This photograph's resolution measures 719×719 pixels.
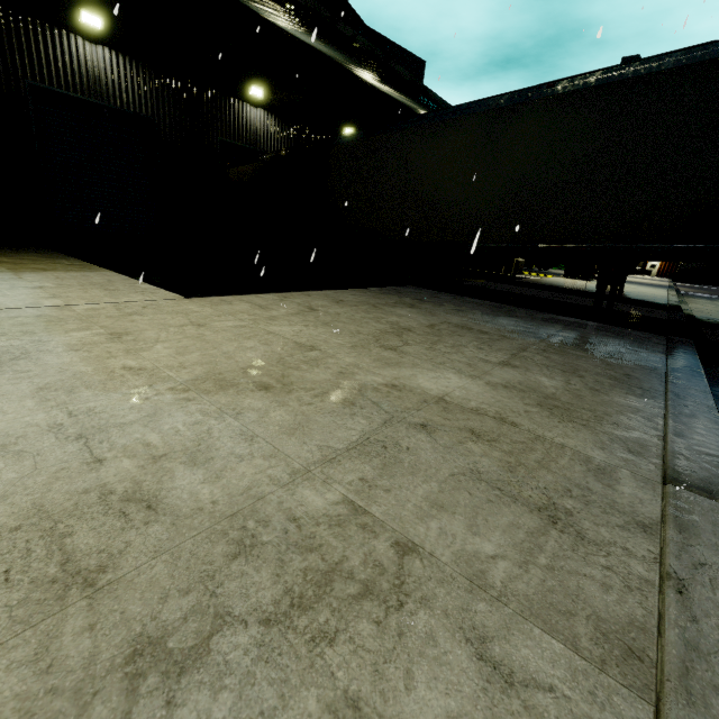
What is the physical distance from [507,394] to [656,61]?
6.47 m

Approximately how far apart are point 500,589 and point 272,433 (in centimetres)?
121

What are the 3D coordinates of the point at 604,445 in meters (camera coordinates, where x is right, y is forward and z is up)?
(1.46, 2.14, -0.51)

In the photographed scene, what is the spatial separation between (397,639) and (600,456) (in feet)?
5.36

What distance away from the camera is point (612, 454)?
205 centimetres

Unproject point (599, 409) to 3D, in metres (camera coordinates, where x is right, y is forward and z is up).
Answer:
(1.77, 2.65, -0.37)

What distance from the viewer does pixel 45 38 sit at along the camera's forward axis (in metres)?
8.82

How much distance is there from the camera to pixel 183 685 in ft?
2.72

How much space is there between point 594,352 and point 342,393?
353cm

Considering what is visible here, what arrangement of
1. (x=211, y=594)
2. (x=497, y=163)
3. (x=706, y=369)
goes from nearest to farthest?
(x=211, y=594), (x=706, y=369), (x=497, y=163)

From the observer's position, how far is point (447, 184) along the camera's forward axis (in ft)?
25.6

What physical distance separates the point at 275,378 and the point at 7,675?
6.10 ft

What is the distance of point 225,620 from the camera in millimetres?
973

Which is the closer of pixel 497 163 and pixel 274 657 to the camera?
pixel 274 657

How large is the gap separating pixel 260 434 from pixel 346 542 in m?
0.80

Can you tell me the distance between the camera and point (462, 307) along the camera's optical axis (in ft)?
21.4

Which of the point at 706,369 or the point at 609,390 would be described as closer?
the point at 609,390

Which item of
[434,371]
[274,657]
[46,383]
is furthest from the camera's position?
[434,371]

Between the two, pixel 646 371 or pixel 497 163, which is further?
pixel 497 163

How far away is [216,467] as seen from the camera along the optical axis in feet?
5.14

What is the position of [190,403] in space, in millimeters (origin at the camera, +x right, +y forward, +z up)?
(-977, 2078, -257)

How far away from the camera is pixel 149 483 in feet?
4.70

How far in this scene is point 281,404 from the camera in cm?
219
